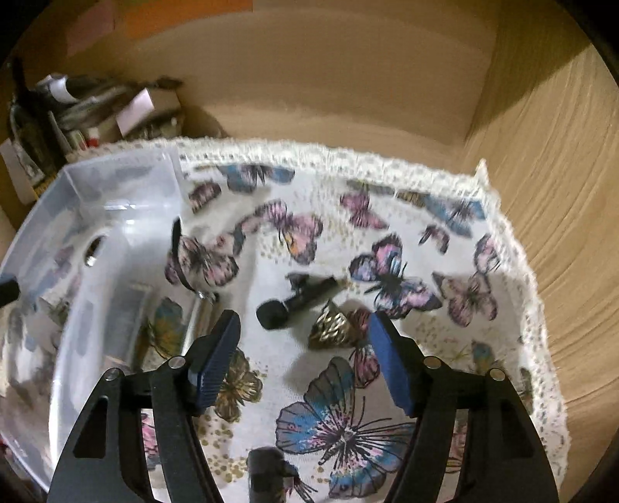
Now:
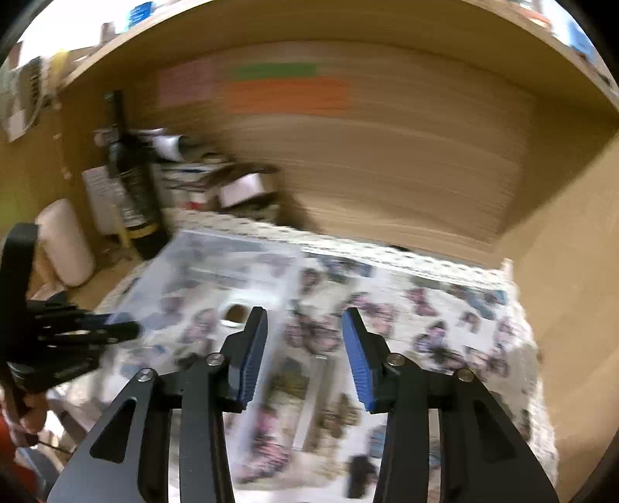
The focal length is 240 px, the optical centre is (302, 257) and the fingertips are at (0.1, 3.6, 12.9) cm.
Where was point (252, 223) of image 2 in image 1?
[144, 144]
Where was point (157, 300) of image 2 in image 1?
[52, 254]
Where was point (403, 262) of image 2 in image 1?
[335, 163]
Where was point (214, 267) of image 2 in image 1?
[100, 202]
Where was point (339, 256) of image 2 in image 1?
[247, 162]
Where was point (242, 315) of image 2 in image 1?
[100, 246]
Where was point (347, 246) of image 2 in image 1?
[258, 149]
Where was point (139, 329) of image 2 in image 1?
[21, 288]
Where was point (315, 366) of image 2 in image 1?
[197, 309]
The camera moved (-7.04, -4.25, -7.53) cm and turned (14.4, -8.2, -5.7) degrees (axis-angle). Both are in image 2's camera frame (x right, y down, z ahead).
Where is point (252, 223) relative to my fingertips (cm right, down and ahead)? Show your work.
In image 1: (144, 144)
Lens distortion: too large to triangulate
Depth ~ 35.4 cm
Right of the camera ~ -7.7 cm
Down from the camera ~ -5.0 cm
From the fingertips = (right, down, depth) - fingertips = (-7.7, -5.0, 35.4) - (0.1, 3.6, 12.9) = (-7.8, -8.6, 22.5) cm
Would closing now pinch that exact spot? no
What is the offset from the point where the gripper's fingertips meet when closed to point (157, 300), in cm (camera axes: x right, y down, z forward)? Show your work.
In image 1: (52, 254)
Lens distortion: too large to triangulate
Depth ~ 27.8 cm
Right of the camera ~ -19.8 cm
Down from the camera ~ 5.9 cm
From the fingertips = (right, down, depth) - fingertips = (-19.8, 5.9, 27.8) - (0.1, 3.6, 12.9) = (-19.9, 2.3, 14.9) cm
Would closing now pinch that exact spot? no
